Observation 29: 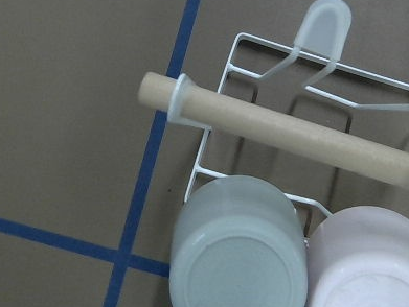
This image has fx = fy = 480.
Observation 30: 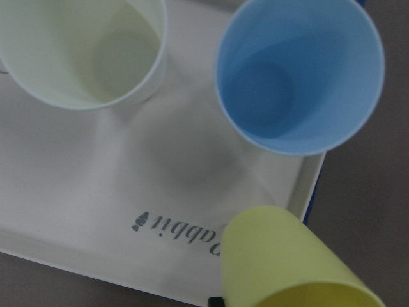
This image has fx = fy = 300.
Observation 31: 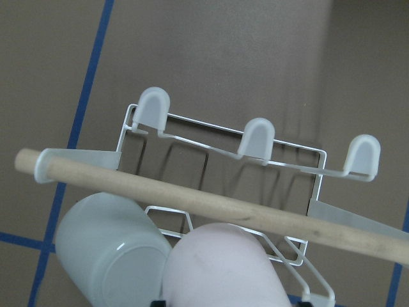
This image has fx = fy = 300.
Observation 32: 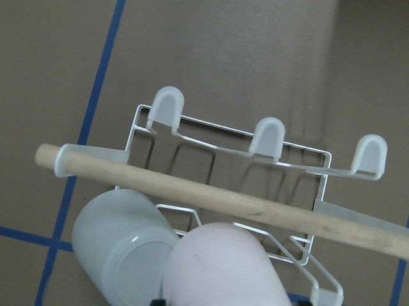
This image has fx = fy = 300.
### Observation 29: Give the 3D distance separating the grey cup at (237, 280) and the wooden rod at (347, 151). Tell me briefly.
Somewhere around 6.9 cm.

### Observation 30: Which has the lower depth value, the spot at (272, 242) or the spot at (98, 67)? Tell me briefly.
Should be the spot at (272, 242).

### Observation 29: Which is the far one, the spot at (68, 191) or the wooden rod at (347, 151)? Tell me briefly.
Looks like the spot at (68, 191).

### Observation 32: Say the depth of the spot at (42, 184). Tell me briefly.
It's 33.6 cm away.

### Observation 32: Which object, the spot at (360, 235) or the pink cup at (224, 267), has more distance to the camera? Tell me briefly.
The spot at (360, 235), by depth.

